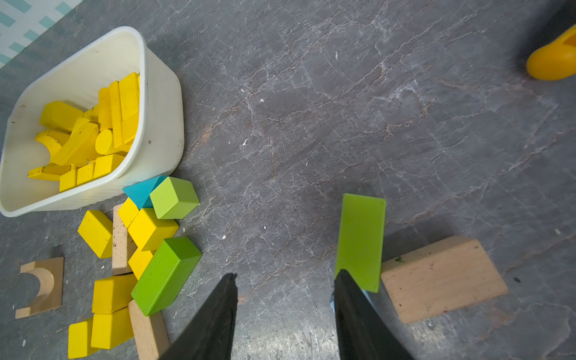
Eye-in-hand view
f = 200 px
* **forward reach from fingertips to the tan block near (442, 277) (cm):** 2.1
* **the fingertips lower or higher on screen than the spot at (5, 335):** higher
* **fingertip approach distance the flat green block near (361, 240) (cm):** 4.5
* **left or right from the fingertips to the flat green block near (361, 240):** right
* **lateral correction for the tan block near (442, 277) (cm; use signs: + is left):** -9.6
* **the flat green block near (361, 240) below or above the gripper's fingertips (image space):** above
